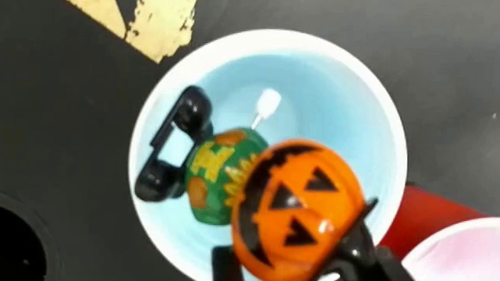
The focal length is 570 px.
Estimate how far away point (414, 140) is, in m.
0.31
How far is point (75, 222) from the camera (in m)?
0.34
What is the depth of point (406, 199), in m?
0.29
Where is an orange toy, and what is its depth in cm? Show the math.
Position in the image: (300, 204)
Edge pixels: (250, 273), (332, 151)
Span in pixels = √((332 - 250)² + (273 - 151)²) = 147 px
True span ≈ 4.0 cm
Depth = focal length × true span / span in pixels = 570 × 4.0 / 147 = 15.5 cm
